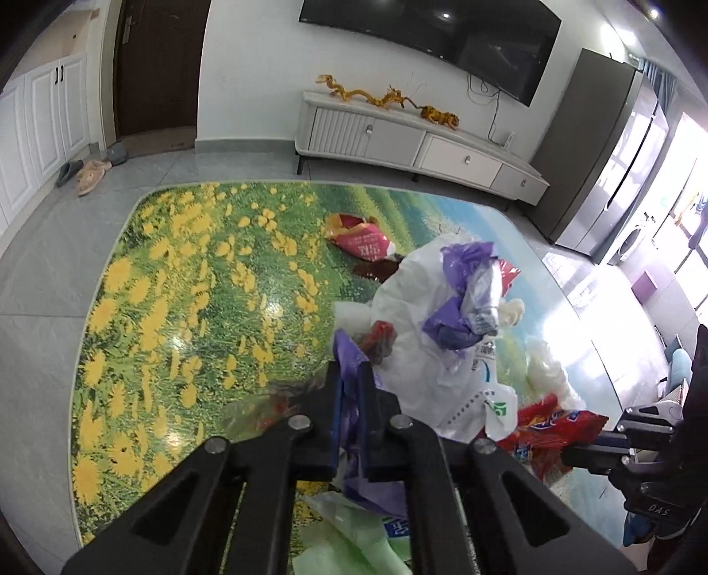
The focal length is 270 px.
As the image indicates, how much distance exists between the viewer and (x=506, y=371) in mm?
211

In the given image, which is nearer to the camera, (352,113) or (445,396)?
(445,396)

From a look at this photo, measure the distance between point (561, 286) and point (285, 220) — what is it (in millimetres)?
1733

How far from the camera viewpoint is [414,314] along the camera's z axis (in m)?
0.160

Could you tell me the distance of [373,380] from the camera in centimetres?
10.5

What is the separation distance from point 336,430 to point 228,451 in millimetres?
34

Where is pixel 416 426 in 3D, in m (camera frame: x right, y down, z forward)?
(0.021, 0.040, 0.076)

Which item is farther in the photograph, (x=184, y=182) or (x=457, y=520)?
(x=184, y=182)

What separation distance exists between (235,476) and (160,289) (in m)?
0.182

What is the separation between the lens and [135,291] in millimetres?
174

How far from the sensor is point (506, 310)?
0.177 metres

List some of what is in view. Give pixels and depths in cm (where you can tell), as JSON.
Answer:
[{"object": "white TV cabinet", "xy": [421, 146], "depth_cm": 126.3}, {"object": "picture-printed table", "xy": [186, 283], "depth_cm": 19.2}, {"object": "crumpled purple plastic bag", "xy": [354, 420]}]

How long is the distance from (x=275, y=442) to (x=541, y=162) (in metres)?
2.474

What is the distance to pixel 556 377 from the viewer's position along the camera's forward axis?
0.604 ft

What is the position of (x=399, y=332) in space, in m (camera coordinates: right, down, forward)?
(0.029, 0.020, 0.160)

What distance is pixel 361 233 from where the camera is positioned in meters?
0.238

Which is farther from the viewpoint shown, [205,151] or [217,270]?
[205,151]

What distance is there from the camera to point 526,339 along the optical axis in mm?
243
